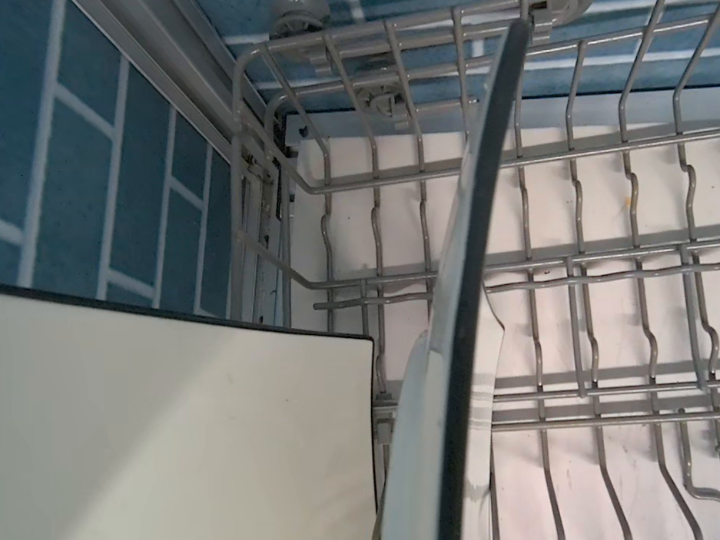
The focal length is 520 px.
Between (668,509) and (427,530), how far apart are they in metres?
0.241

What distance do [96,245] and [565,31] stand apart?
0.249 m

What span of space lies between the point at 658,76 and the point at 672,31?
42 mm

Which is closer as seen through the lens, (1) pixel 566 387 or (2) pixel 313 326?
(1) pixel 566 387

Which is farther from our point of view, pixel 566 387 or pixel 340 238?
pixel 340 238

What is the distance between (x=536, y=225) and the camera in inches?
11.63

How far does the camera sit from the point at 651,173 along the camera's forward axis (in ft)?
0.933

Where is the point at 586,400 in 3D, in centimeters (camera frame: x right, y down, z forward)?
(12.3, 6.7, 26.3)

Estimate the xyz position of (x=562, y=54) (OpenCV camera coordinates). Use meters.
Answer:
(0.108, -0.104, 0.276)

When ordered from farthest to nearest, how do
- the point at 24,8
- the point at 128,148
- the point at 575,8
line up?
1. the point at 128,148
2. the point at 575,8
3. the point at 24,8

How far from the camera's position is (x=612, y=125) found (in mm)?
296

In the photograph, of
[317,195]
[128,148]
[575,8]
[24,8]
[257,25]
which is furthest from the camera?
[317,195]

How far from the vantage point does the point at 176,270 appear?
30.8 centimetres

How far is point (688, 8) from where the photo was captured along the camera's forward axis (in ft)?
0.815

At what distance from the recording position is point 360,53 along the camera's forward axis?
27.5 centimetres

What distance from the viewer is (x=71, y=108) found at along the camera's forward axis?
24.3cm

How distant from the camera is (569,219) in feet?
0.954

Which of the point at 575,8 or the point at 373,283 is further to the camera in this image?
the point at 373,283

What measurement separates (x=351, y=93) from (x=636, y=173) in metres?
0.166

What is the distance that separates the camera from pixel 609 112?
29.8cm

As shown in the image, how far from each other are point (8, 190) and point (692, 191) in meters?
0.319

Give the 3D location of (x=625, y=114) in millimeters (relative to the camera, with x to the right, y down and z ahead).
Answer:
(155, -83, 296)
